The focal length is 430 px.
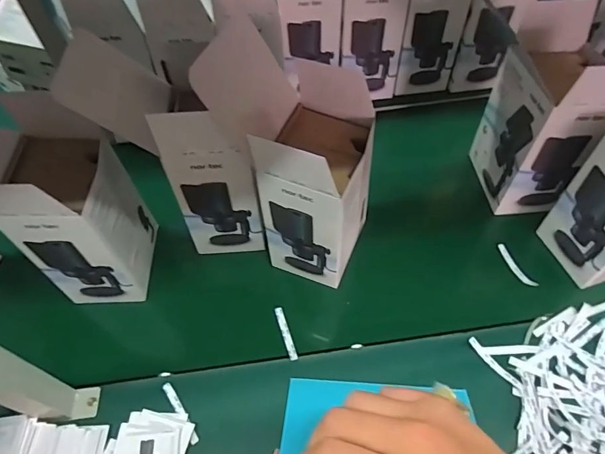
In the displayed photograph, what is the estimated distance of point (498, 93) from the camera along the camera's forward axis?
69.4 cm

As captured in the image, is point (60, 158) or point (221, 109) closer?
point (221, 109)

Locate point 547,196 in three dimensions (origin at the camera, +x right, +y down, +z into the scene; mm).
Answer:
(400, -50, 703)

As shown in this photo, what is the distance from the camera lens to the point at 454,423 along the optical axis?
0.236 m

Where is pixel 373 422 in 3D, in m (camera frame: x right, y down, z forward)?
(0.040, 0.110, 0.240)

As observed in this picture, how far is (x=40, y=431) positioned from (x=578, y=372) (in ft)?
2.348

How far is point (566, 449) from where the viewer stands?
0.532 meters

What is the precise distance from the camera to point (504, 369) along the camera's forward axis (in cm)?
59.1

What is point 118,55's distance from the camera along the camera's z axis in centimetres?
54.1

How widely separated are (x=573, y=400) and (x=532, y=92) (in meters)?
0.421

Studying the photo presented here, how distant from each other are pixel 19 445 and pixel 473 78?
0.986m

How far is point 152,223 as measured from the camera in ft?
2.434

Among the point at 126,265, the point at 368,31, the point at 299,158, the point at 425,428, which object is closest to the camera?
the point at 425,428

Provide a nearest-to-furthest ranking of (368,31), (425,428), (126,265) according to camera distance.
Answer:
(425,428) < (126,265) < (368,31)

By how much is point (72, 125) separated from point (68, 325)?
1.303 feet

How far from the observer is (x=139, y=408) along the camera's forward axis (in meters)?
0.582

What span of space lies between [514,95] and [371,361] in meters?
0.447

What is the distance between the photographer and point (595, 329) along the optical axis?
614 millimetres

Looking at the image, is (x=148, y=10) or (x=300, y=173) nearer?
(x=300, y=173)

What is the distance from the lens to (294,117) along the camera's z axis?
0.573 m

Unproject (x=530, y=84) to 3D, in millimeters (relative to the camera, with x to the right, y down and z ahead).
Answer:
(319, -199, 602)

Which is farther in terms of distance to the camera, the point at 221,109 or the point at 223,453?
the point at 223,453

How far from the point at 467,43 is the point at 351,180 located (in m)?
0.513
